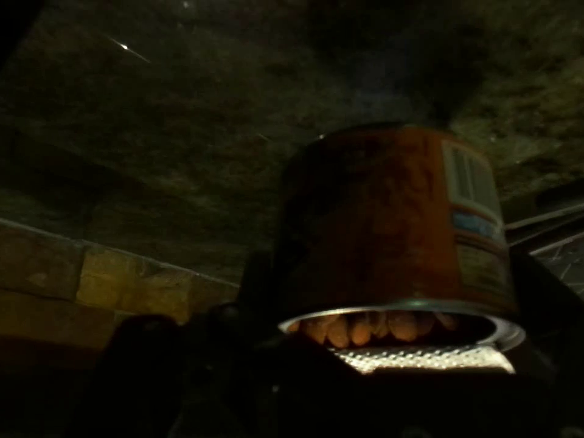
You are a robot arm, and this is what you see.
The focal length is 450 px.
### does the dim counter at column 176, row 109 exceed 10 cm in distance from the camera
Yes.

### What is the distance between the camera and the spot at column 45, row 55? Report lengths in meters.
0.192 m.

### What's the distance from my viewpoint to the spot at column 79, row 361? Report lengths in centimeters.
32.9 cm.

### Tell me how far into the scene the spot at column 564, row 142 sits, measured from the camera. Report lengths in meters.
0.257 m.

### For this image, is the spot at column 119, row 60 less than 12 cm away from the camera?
No.

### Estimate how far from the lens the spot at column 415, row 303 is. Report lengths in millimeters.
114 mm.

